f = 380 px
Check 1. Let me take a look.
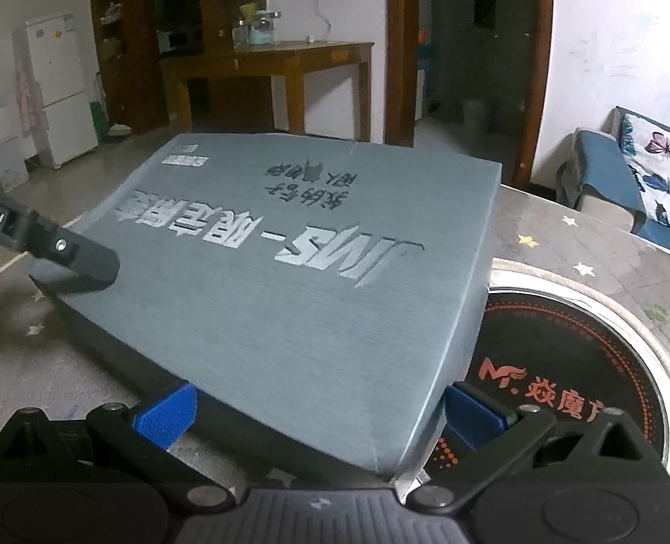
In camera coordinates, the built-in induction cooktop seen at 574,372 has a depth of 0.25 m.
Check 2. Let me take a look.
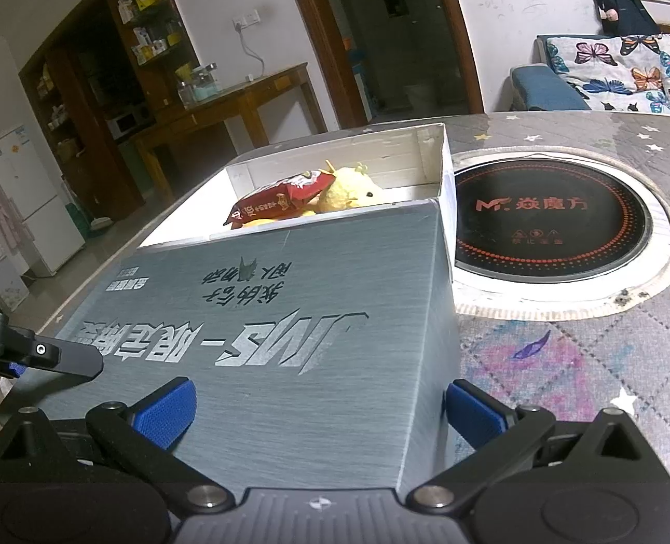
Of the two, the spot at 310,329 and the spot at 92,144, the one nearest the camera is the spot at 310,329.
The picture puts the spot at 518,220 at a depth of 0.31 m.
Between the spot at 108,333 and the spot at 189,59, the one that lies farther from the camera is the spot at 189,59.
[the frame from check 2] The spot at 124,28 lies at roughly 2.18 m from the camera.
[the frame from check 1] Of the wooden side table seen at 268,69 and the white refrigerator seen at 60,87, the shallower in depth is the wooden side table.
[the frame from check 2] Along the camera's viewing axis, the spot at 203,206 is 0.41 m out.
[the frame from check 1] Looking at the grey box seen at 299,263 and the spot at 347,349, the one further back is the grey box seen at 299,263.
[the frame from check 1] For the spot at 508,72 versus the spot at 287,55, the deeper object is the spot at 508,72.
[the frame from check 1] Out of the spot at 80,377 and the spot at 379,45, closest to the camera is the spot at 80,377.
